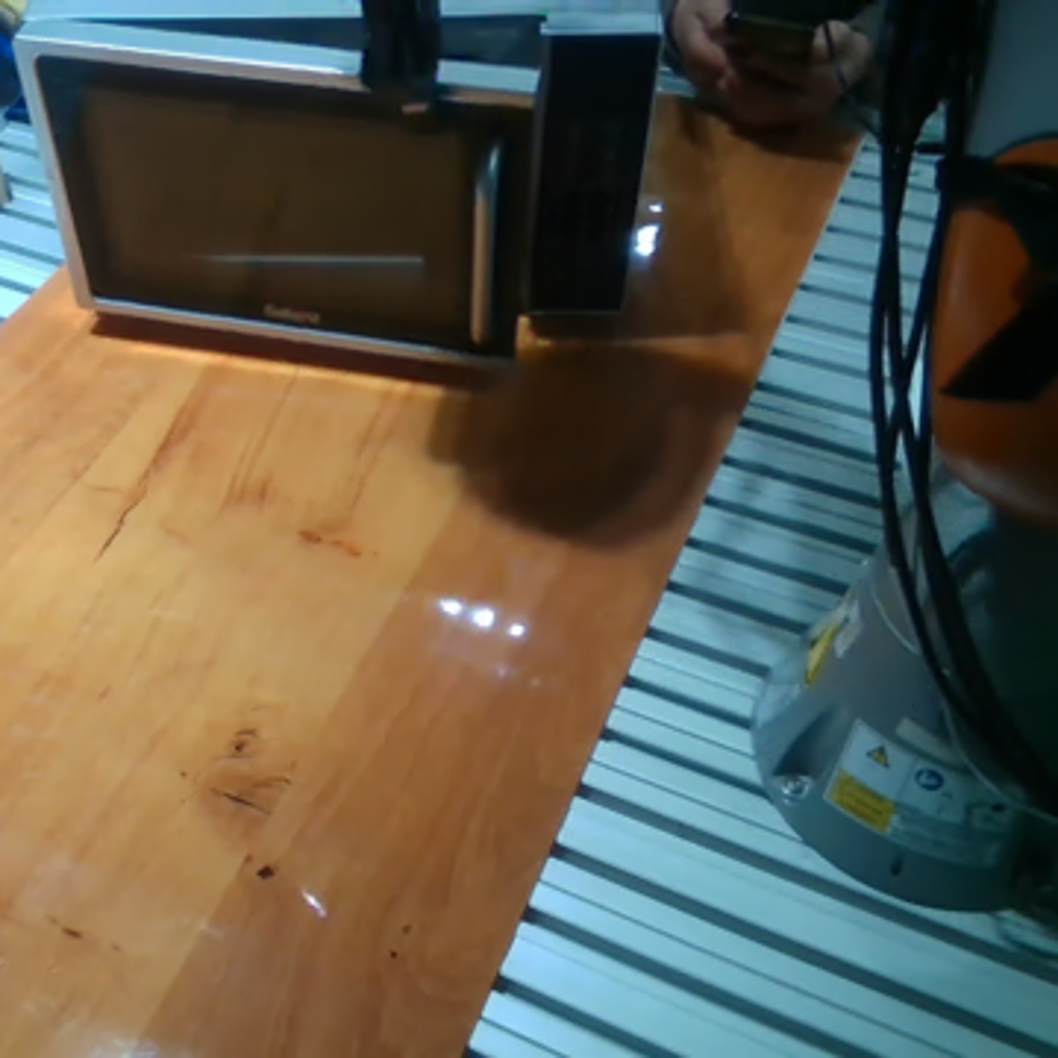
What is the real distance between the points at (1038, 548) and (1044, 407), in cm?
6.2
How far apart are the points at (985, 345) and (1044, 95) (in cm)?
9.0
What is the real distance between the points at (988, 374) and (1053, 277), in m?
0.04
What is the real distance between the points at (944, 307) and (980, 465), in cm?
6.3
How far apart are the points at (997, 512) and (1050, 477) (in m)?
0.03
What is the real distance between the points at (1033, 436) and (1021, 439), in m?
0.004
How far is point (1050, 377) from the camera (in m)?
0.49
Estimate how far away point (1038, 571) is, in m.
0.54
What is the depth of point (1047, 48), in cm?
47.1
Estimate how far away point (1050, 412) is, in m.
0.50
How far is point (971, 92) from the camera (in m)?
0.51
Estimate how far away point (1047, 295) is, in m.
0.49
